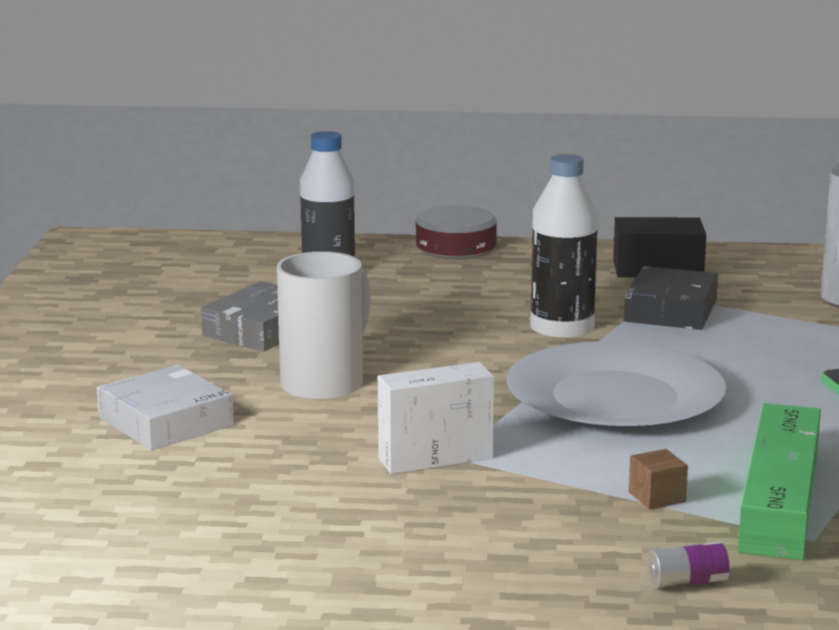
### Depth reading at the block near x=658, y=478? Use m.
1.33 m.

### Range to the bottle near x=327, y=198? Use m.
1.76 m.

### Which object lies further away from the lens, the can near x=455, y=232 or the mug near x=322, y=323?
The can.

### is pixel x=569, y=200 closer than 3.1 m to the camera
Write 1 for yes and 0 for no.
1

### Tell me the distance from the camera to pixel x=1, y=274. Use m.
4.58 m.

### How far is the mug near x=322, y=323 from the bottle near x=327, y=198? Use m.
0.28 m.

